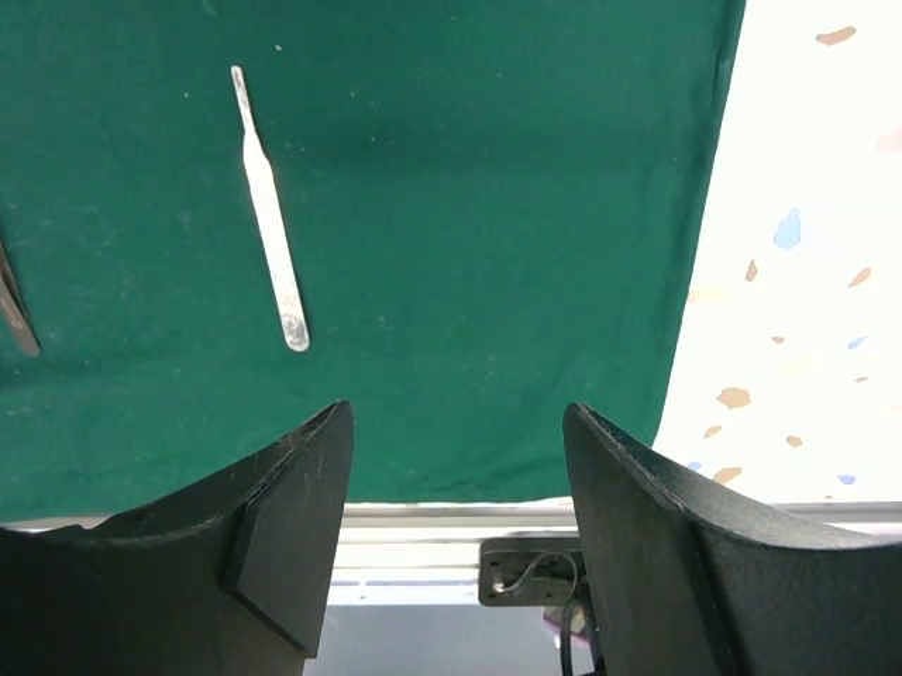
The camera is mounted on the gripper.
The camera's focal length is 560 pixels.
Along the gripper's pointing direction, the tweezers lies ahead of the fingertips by 0.094 m.
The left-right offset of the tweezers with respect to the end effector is 0.205 m to the left.
